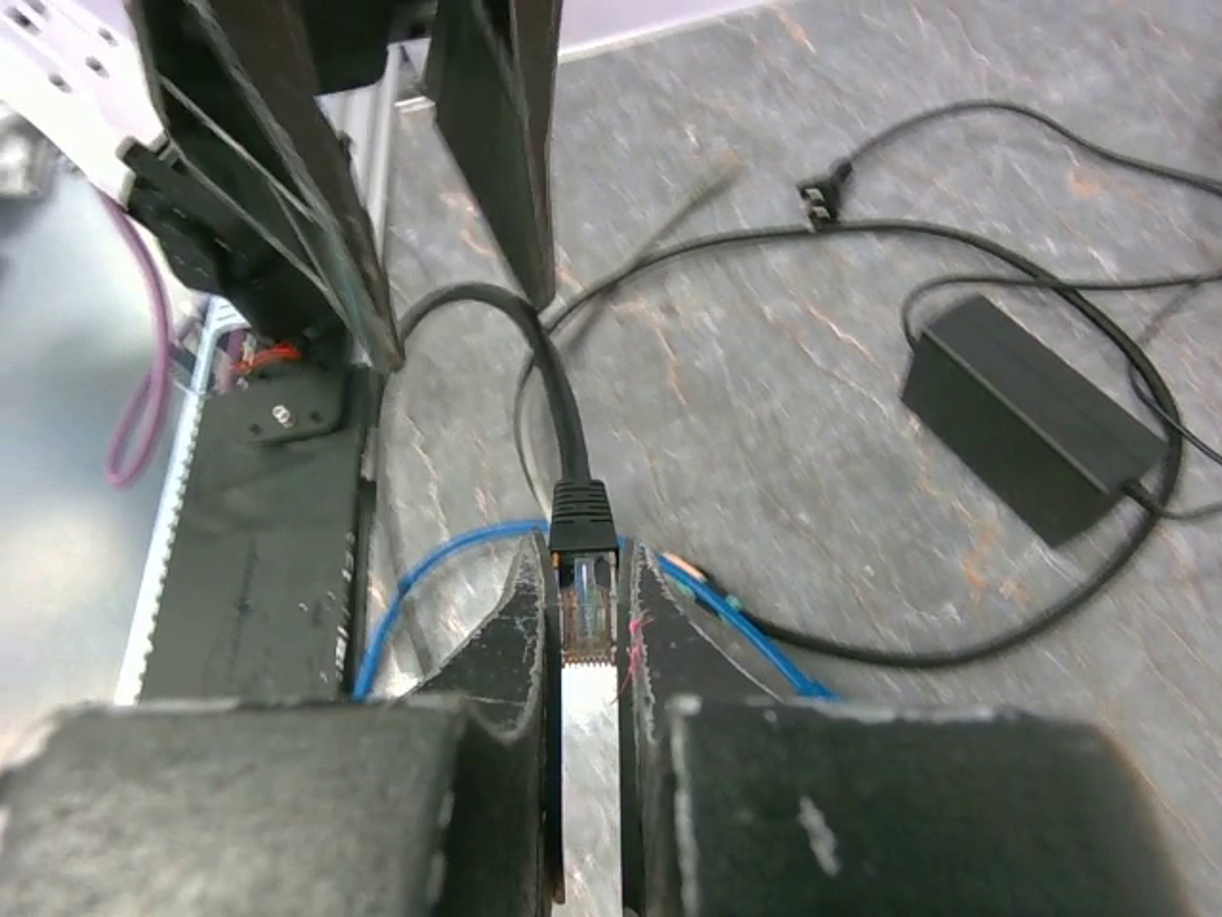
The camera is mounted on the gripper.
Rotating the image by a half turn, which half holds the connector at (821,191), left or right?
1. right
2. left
2. left
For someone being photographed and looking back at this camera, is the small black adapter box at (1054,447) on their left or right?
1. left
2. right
1. left
